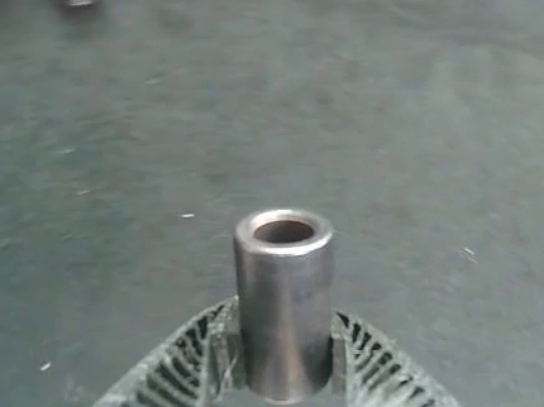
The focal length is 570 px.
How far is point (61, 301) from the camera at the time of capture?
21.4 cm

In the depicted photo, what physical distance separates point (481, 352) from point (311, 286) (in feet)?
0.470

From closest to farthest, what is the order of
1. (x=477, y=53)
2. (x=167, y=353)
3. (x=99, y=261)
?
(x=167, y=353)
(x=99, y=261)
(x=477, y=53)

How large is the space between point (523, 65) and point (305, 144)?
11.1 centimetres

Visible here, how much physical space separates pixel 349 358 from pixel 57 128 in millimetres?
164

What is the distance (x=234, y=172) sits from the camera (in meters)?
0.233

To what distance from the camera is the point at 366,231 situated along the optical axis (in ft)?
0.760

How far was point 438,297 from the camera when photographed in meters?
0.228

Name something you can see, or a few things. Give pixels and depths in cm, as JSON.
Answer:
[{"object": "sleeve", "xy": [284, 301], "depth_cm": 11.2}]

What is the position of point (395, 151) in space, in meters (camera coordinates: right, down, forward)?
(0.053, -0.023, 0.242)

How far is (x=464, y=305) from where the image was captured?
22.8cm

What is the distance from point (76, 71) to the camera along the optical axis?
0.776 ft

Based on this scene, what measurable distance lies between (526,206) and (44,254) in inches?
7.76

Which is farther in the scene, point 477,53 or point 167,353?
point 477,53

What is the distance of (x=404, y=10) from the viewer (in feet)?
0.852

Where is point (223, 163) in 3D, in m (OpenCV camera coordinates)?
(-0.019, -0.016, 0.233)

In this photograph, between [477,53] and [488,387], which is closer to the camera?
[488,387]

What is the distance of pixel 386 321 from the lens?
223mm
